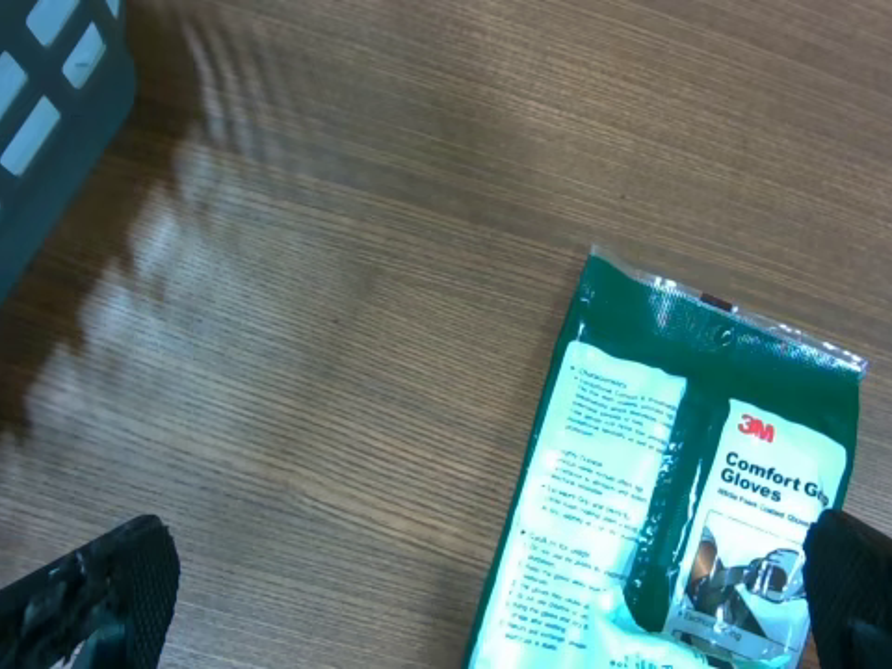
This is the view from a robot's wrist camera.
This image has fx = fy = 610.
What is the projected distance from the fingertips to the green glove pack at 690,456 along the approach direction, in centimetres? The approach depth from the fingertips to the green glove pack at 690,456 is about 12.4 cm.
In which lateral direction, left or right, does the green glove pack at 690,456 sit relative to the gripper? The green glove pack at 690,456 lies to the gripper's right.
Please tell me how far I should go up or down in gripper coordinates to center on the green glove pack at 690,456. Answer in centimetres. The up/down offset of the green glove pack at 690,456 from the tool axis, in the gripper frame, is 7.6 cm down.
